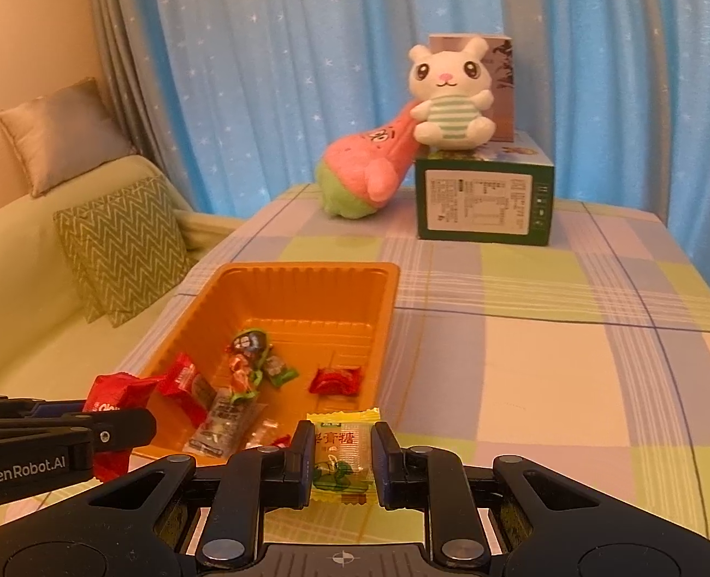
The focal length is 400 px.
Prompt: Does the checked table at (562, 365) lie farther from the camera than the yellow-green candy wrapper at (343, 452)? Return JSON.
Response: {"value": true}

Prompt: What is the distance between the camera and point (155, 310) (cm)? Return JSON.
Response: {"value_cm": 116.4}

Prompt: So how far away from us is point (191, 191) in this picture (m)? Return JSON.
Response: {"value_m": 1.469}

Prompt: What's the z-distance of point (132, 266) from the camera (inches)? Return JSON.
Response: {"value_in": 45.1}

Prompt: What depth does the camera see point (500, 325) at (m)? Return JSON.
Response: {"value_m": 0.436}

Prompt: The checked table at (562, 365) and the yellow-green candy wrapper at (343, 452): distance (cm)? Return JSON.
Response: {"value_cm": 32.8}

